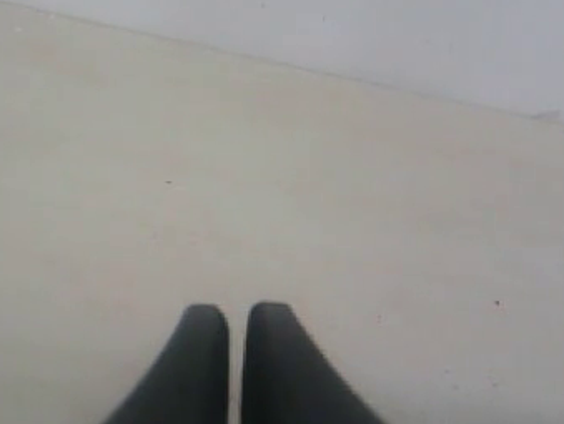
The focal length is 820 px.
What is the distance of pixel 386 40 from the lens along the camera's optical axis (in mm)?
678

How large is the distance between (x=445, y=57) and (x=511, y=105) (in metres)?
0.080

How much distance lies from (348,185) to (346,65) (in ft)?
0.582

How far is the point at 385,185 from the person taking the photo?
561 mm

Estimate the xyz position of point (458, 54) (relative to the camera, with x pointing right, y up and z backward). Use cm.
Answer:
(14.7, 13.2, -68.9)

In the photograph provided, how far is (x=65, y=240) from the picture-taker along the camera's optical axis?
420 millimetres

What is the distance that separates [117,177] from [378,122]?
0.797ft

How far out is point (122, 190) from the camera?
0.472 m

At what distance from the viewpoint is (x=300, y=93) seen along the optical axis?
0.648 m

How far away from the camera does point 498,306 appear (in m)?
0.480

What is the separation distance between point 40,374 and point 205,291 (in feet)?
0.331

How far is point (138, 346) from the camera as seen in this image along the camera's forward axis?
0.374 metres

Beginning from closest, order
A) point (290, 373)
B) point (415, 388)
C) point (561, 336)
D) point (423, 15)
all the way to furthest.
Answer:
point (290, 373) < point (415, 388) < point (561, 336) < point (423, 15)

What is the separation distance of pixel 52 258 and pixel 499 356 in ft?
0.782

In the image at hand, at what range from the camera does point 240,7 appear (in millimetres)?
652

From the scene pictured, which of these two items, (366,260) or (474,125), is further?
(474,125)

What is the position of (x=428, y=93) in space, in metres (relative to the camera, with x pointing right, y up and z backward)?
(0.126, 0.102, -0.711)

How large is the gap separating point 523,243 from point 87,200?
28.5cm

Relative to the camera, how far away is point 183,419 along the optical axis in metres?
0.082

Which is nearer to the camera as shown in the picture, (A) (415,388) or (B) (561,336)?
(A) (415,388)

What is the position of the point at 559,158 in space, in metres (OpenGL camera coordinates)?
(0.224, 0.043, -0.677)

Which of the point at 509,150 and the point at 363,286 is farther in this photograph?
the point at 509,150

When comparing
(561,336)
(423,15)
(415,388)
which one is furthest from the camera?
(423,15)
